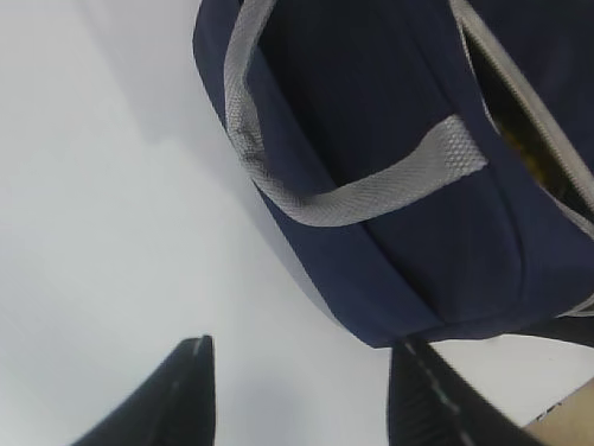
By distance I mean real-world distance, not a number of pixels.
The straight-line distance between pixel (524,344) and pixel (147,107) is 31.0 cm.
The camera's distance to pixel (524,344) comes out to 41.5 cm.
Measured from the camera, pixel (125,241) is 37.7 cm away.
